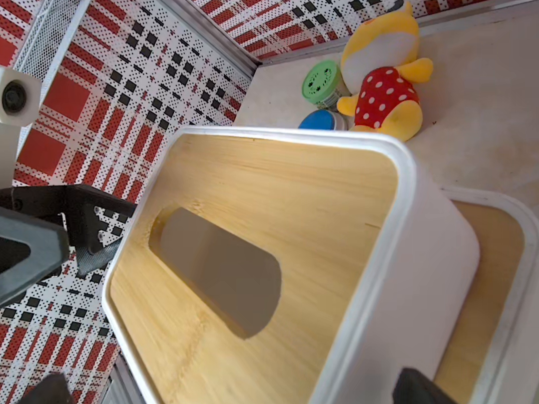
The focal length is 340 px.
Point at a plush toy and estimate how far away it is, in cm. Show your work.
Location: (382, 67)
Opposite edges: (341, 58), (429, 76)
Apparent span = √((429 − 341)² + (76 − 58)²) = 90 px
True span ≈ 12.3 cm
Depth = focal length × true span / apparent span = 340 × 12.3 / 90 = 46.5 cm
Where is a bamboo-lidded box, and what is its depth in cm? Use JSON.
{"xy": [296, 263], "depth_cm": 11.5}
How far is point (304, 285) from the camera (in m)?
0.109
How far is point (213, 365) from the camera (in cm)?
12.4
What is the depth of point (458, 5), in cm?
49.9
